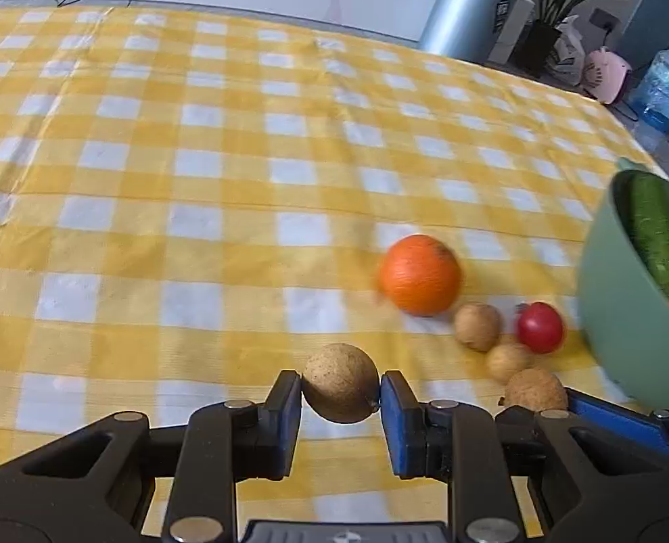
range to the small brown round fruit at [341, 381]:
0.145 meters
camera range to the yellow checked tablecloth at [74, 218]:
0.253 meters
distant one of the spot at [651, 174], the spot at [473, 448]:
The spot at [651, 174]
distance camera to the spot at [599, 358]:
0.280 meters
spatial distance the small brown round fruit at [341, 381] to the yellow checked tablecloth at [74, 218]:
0.193 meters
